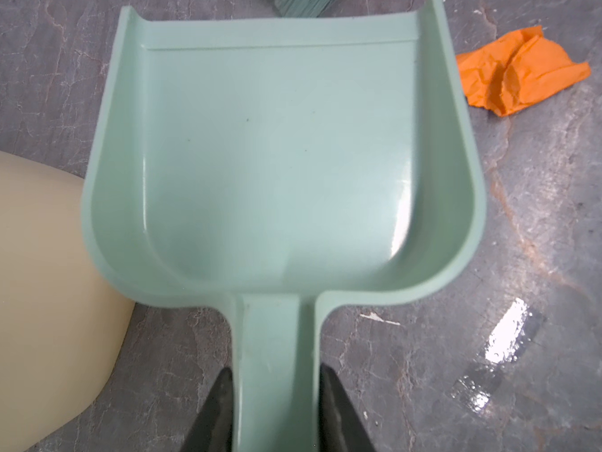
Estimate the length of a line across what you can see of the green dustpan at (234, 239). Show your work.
Actual span ≈ 12.9 cm
Opposite edges: (86, 245), (482, 229)
Span in the image = √((482 − 86)² + (245 − 229)²) = 396 px
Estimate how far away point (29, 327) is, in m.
0.164
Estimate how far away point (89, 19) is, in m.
0.309
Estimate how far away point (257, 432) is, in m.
0.081
